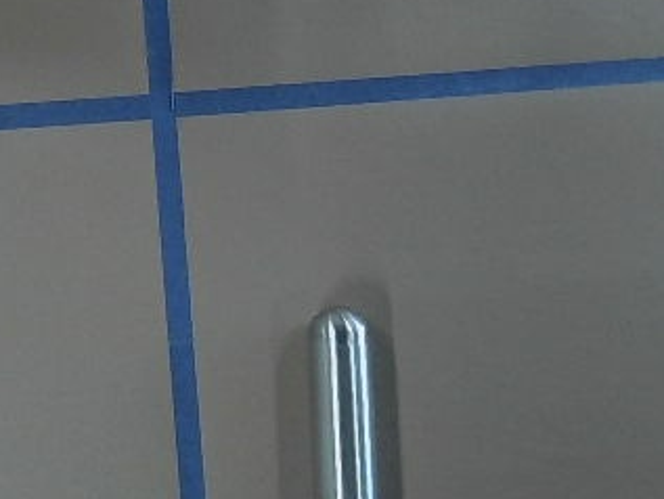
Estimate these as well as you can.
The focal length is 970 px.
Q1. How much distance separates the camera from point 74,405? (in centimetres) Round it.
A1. 37

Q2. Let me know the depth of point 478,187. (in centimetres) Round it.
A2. 39

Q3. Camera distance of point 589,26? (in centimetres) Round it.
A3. 40

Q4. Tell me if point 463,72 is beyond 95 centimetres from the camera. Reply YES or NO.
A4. NO.

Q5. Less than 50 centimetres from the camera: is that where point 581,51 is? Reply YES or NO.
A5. YES.

